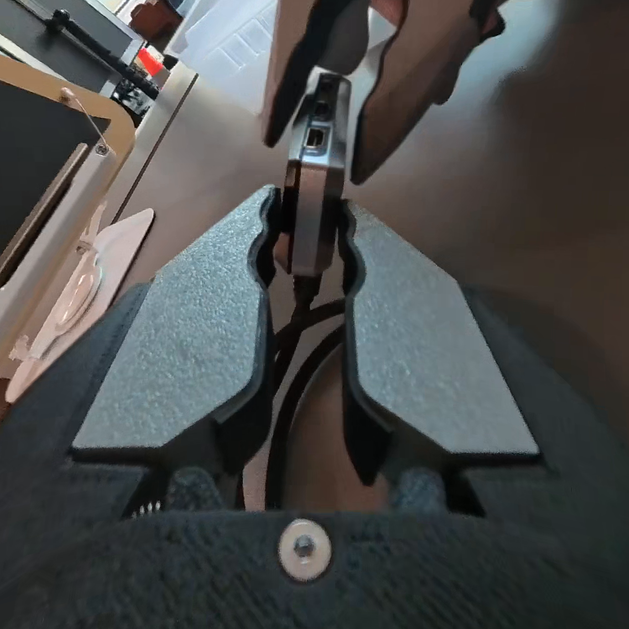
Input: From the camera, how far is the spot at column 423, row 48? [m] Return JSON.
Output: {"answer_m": 0.132}
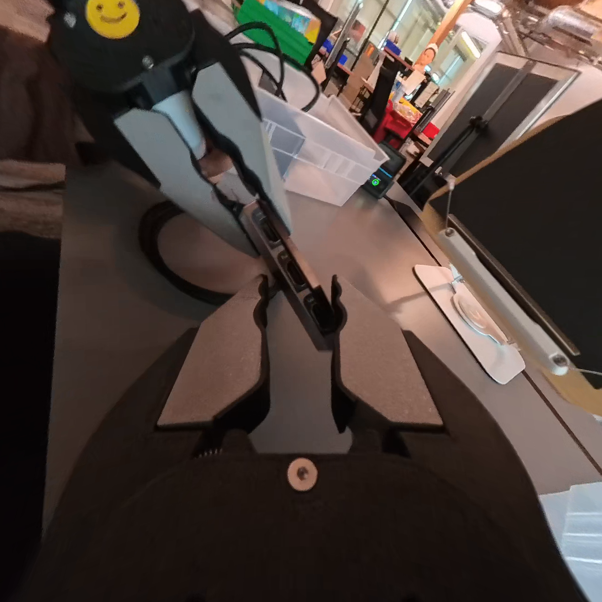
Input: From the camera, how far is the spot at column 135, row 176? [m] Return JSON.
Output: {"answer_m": 0.242}
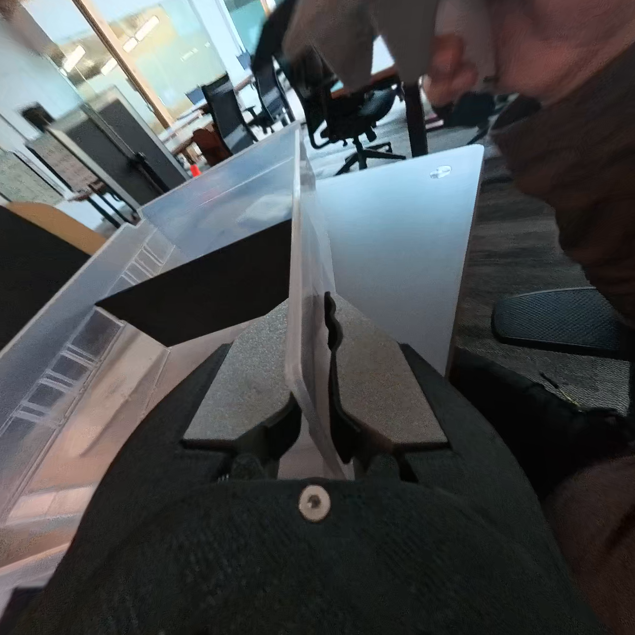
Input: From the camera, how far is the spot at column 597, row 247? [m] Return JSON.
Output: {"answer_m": 0.212}
